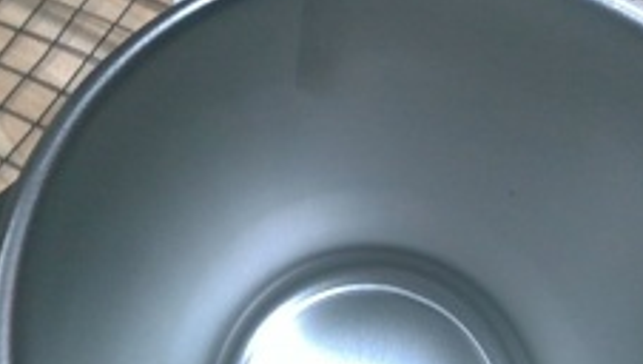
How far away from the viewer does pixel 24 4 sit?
201mm

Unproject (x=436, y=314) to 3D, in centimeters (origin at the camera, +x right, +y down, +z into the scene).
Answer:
(2.2, 2.4, 11.6)

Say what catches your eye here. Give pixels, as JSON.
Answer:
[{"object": "steel cup", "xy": [459, 223]}]

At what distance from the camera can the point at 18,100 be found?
0.19 metres

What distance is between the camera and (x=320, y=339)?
0.379 feet

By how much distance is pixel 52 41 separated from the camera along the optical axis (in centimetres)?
19.5

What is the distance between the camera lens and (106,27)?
0.20 meters

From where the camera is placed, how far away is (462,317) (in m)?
0.11

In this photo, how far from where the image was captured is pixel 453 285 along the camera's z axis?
113 millimetres

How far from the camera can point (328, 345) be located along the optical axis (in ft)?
0.38
